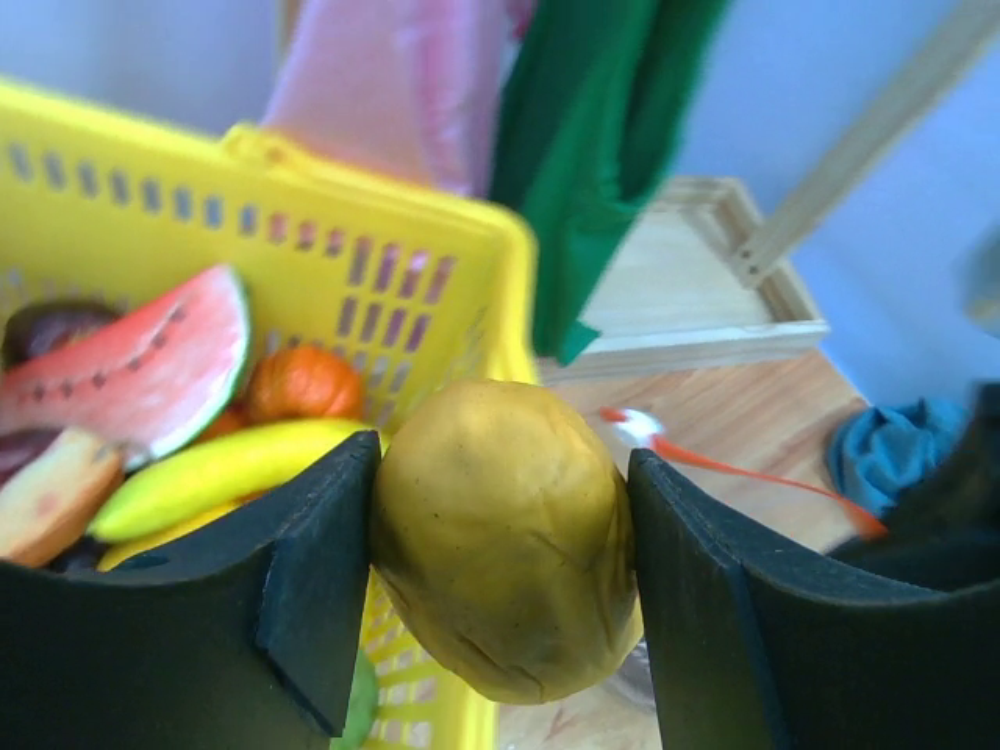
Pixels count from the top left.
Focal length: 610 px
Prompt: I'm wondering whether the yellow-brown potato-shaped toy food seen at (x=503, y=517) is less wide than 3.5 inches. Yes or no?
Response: Yes.

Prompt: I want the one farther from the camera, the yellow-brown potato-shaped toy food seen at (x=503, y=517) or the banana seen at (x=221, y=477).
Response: The banana.

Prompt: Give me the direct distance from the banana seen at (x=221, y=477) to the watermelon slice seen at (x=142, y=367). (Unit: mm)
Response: About 73 millimeters.

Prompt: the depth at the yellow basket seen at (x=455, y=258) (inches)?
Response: About 13.4 inches.

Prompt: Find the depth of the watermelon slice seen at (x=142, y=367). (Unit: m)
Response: About 0.329 meters.

